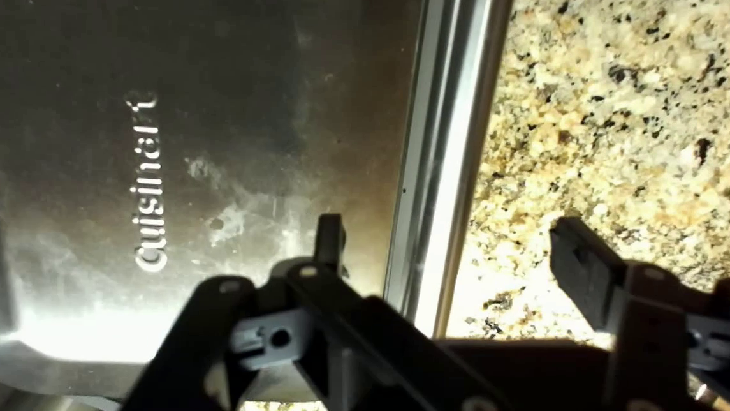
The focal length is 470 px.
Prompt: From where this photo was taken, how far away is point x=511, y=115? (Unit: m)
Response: I'd say 0.34 metres.

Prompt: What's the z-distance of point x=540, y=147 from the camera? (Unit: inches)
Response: Somewhere near 14 inches.

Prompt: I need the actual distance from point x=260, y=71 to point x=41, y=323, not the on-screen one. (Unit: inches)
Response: Just about 7 inches.

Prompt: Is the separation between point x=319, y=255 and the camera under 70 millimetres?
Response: Nope.

